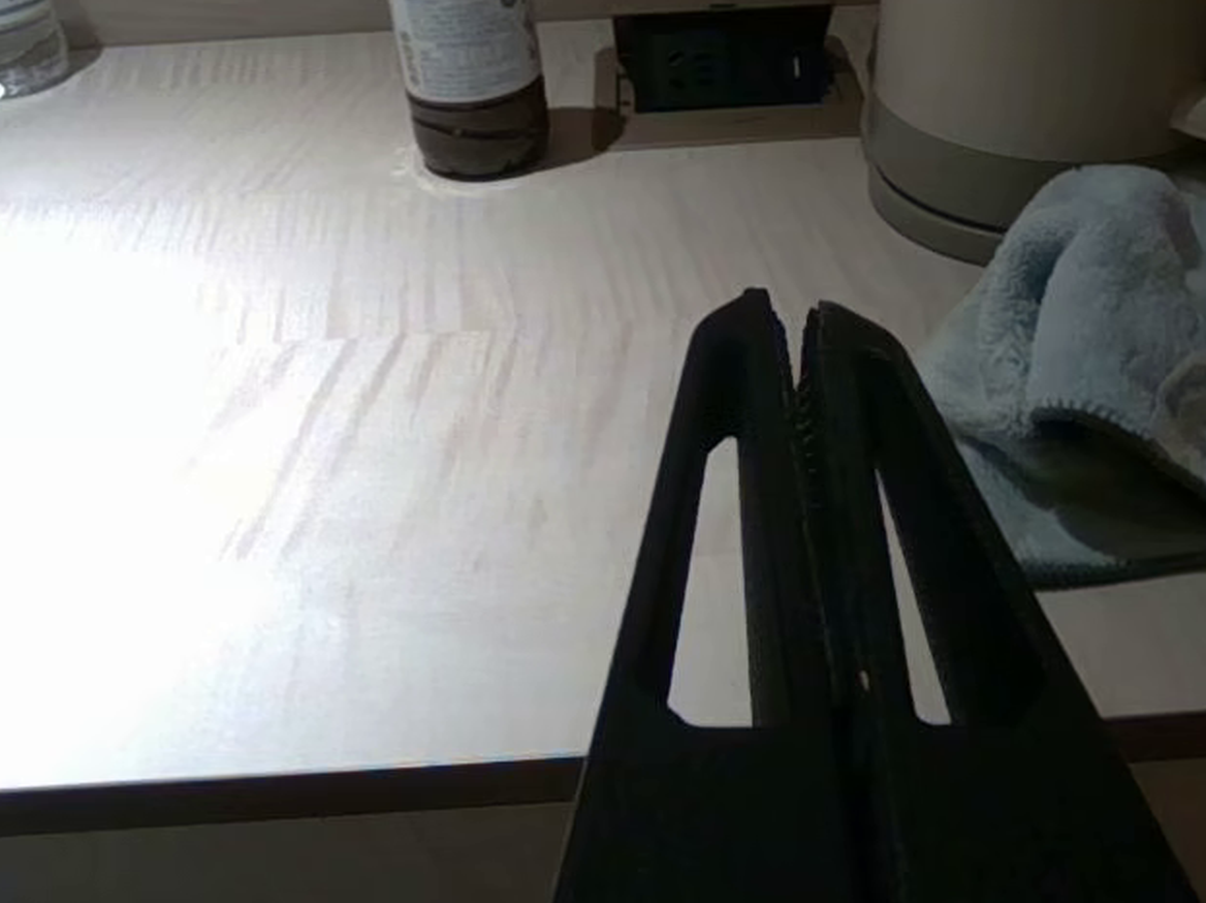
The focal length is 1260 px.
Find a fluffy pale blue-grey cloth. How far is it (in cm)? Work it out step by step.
Location: (1100, 345)
Opposite edges: (1067, 173), (1135, 576)
Size in the image = sqrt((1135 - 1067)**2 + (576 - 173)**2) = 409 px
Real size ~ 12.6 cm
Distance from the camera = focal length * real size / size in the image = 1260 * 12.6 / 409 = 38.8 cm
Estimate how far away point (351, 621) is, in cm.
37.2
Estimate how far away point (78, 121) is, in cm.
66.1
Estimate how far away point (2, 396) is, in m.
0.468
